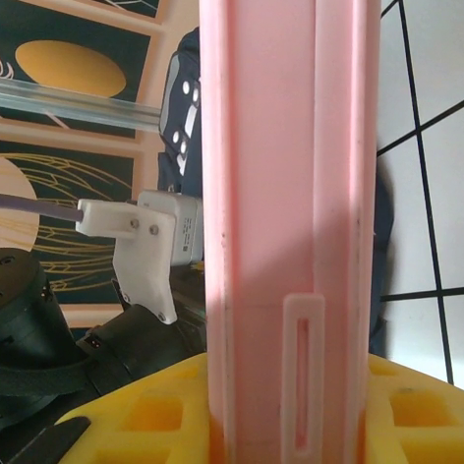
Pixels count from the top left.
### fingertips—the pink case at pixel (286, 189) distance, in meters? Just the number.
0.054

